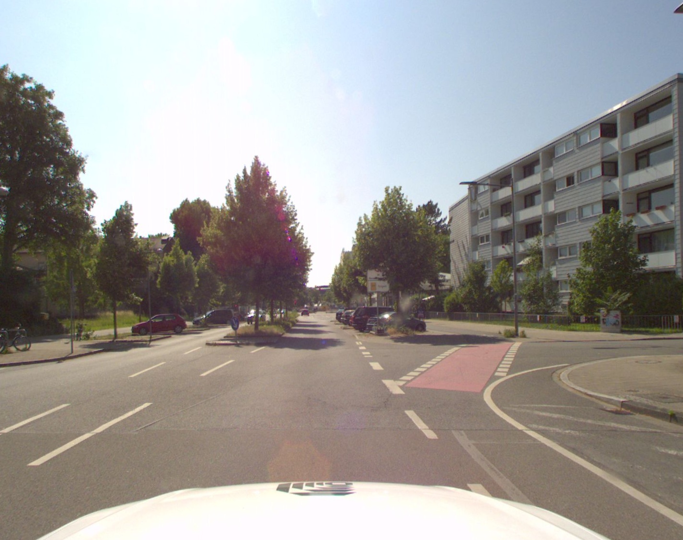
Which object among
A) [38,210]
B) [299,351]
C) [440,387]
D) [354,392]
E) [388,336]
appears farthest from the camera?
[38,210]

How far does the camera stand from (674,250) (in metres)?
29.2

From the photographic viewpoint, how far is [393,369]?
11.2 meters

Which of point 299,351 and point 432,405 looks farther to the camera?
point 299,351

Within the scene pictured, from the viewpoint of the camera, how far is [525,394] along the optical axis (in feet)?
27.1

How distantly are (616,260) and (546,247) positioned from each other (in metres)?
14.8

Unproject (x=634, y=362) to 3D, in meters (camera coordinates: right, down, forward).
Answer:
(7.32, 2.31, 12.15)

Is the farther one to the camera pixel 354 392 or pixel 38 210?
pixel 38 210

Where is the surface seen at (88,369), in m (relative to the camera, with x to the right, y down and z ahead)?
(-6.87, 2.65, 12.01)

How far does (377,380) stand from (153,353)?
33.7ft

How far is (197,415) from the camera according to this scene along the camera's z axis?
254 inches

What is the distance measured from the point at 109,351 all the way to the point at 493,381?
15627 mm

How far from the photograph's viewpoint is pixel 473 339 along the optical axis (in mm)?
21579

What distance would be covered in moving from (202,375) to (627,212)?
3193 cm

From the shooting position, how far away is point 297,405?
7140 millimetres

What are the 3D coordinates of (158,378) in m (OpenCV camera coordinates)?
(-4.02, 2.33, 9.78)

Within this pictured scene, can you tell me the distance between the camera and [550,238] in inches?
1571

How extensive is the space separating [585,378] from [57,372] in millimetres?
12621

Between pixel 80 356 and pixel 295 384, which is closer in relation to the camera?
pixel 295 384

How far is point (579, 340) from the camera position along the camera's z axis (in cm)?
1983

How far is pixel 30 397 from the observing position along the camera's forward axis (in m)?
7.77

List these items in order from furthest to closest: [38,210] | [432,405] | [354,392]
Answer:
1. [38,210]
2. [354,392]
3. [432,405]

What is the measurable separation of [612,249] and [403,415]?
23.3 metres
